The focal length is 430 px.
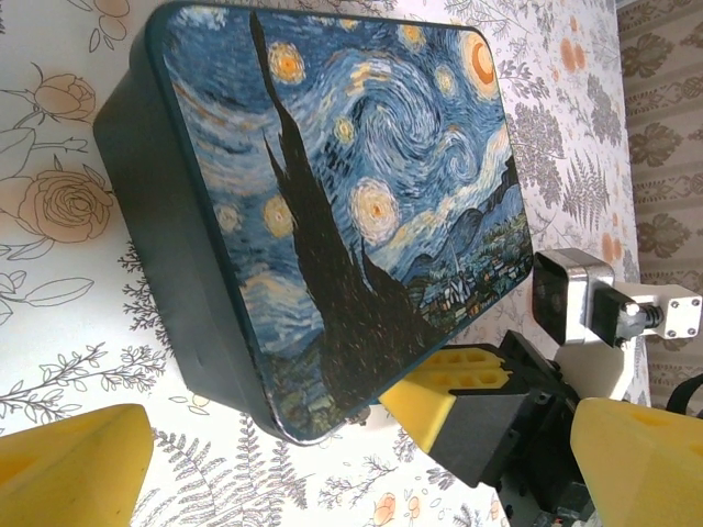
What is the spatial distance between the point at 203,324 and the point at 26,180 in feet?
0.260

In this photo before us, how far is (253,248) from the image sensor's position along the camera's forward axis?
0.118 meters

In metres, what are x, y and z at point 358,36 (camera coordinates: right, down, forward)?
(0.001, -0.080, 0.150)

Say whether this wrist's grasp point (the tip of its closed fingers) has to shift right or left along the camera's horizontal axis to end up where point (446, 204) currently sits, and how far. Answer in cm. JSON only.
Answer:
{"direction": "right", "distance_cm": 3.6}

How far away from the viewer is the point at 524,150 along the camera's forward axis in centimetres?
39.9

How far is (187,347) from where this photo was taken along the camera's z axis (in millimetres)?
158

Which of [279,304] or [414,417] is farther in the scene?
[414,417]

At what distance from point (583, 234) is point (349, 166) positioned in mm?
433

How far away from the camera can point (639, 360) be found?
59.5 cm

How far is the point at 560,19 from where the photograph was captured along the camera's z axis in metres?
0.489

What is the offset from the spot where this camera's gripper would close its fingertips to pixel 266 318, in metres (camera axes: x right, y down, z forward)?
(-0.026, -0.019, 0.025)

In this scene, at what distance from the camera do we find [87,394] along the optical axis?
152 mm

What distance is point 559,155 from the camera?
45.6 cm

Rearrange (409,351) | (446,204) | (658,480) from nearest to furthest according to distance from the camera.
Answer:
(658,480) < (409,351) < (446,204)

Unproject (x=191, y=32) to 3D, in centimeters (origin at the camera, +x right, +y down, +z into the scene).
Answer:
(-4.2, -6.0, 11.0)

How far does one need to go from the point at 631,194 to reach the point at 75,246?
70.0cm

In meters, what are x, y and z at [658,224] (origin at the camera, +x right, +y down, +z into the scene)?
(0.465, -0.061, 0.649)

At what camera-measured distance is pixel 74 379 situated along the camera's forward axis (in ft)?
0.491

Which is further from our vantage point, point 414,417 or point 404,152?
point 414,417

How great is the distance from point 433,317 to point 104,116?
0.137 metres

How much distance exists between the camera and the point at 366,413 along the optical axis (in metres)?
0.241

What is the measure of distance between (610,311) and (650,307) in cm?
1.8

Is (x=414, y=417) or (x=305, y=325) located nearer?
(x=305, y=325)

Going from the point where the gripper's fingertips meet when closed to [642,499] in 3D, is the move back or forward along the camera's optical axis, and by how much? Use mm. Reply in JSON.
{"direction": "back", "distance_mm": 20}

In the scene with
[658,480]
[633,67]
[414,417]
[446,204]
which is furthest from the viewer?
[633,67]

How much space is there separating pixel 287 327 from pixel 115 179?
0.090m

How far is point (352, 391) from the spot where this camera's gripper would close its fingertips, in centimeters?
4.3
